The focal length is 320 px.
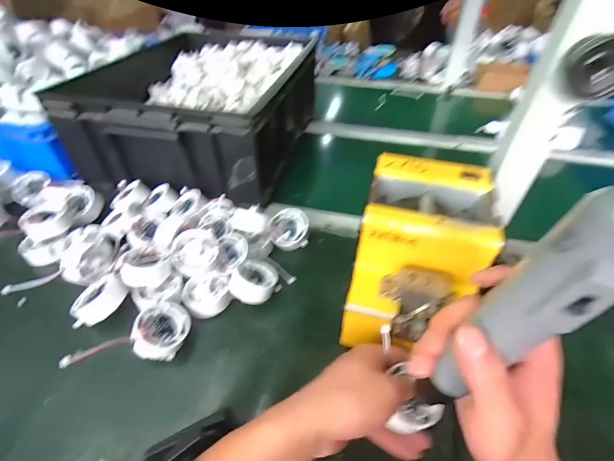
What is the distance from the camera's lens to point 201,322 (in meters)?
0.38

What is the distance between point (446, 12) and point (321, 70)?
1.871ft

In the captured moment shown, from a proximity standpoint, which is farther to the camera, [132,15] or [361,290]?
[132,15]

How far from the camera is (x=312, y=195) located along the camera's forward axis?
2.460ft

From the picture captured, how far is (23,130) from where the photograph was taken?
51.2 centimetres

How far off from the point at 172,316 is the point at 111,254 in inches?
6.37

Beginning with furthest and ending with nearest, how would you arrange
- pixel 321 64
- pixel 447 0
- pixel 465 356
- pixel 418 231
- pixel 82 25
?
1. pixel 447 0
2. pixel 321 64
3. pixel 82 25
4. pixel 418 231
5. pixel 465 356

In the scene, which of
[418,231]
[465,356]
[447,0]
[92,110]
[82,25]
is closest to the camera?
[465,356]

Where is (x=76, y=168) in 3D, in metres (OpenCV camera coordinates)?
(-0.398, -0.107, 0.554)

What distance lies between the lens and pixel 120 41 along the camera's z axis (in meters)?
0.67

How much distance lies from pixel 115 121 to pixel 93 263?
206 mm

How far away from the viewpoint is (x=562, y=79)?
0.30m

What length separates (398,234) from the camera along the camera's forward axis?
1.002 feet

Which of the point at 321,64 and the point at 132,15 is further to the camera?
the point at 132,15

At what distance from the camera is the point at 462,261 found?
30.0cm

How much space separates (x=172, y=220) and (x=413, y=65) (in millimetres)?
963

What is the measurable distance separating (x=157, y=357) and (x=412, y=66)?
1110mm

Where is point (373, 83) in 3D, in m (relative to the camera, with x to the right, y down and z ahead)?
(0.205, -0.453, 0.994)

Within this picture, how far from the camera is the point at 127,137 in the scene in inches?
19.09

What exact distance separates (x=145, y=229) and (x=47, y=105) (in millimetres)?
244

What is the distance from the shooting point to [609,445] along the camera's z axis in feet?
1.26

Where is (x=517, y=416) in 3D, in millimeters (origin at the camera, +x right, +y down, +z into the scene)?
(115, 102, 176)
